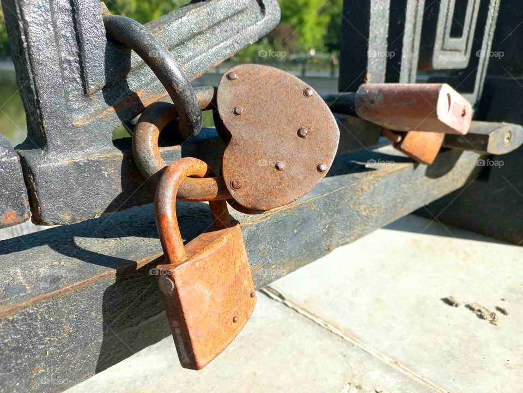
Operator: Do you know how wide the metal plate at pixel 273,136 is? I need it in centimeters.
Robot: 6.1cm.
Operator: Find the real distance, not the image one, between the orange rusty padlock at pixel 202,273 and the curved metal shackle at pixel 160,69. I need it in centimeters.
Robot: 8.2cm.
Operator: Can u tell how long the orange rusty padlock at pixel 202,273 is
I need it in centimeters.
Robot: 7.8cm.
